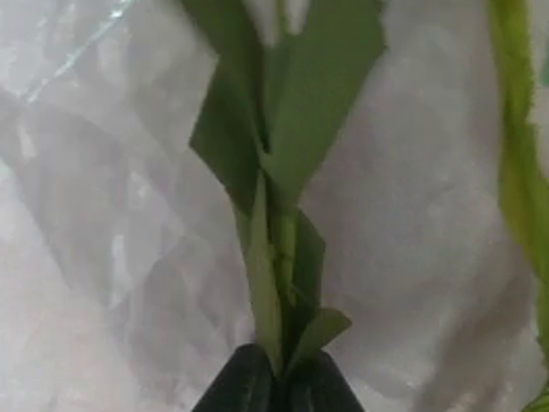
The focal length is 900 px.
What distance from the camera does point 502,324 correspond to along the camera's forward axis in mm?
146

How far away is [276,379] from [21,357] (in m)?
0.042

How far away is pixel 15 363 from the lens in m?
0.143

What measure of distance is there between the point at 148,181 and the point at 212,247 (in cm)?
1.4

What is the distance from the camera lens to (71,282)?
13.8 centimetres

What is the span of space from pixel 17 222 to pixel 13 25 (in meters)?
0.029

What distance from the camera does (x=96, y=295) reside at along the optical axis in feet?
0.456

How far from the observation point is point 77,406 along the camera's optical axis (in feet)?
0.485

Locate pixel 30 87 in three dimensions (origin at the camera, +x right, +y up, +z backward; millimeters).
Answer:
(-33, 16, -124)

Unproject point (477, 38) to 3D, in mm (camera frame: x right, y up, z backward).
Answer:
(28, 23, -125)

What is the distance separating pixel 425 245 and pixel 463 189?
0.011m

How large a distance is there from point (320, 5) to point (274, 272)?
0.038 metres

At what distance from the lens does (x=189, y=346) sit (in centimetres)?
14.4

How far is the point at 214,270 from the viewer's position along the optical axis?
139mm

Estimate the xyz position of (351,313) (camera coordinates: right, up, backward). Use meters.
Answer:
(0.012, -0.017, -0.144)

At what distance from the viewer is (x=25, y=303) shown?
0.454 feet

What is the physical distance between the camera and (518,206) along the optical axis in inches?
5.26
